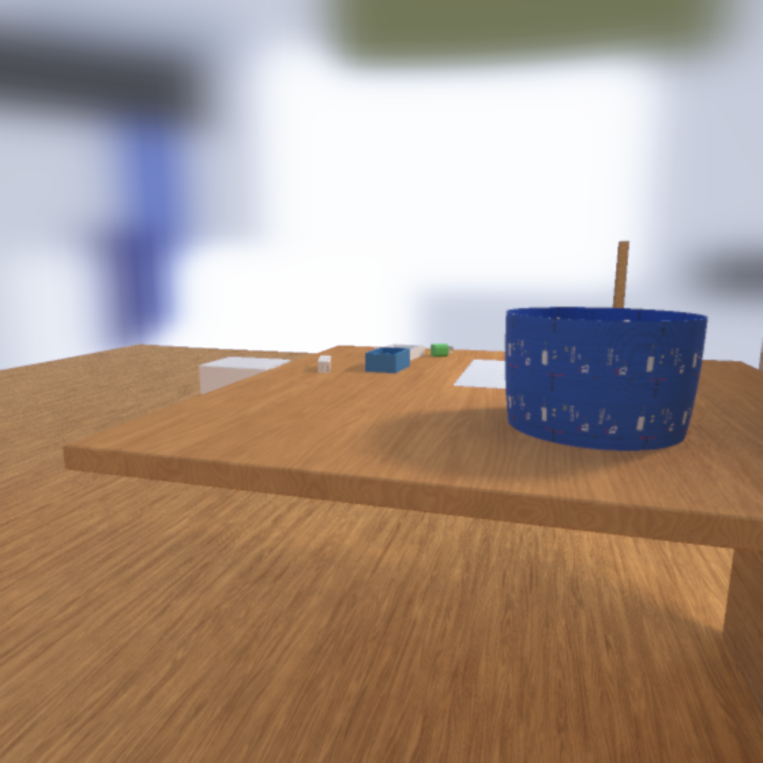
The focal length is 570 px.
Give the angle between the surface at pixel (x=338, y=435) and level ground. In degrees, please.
0
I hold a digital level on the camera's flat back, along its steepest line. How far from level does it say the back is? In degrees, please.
79
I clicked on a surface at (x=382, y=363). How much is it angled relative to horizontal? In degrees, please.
90
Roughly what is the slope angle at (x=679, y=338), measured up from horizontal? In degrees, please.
89
